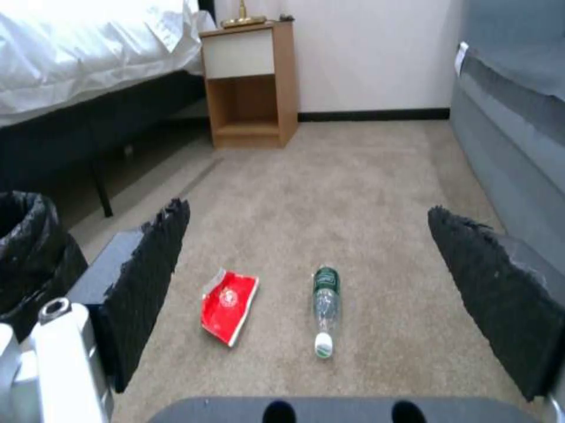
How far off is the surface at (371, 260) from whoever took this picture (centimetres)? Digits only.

73.4

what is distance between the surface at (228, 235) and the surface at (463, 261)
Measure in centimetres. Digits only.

82.7

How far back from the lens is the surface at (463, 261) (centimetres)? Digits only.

9.8

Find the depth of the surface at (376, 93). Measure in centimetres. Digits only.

158.2

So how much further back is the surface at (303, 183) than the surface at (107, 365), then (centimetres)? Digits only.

104.4

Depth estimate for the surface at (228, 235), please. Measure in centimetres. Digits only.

89.2

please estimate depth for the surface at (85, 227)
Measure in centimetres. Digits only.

103.2

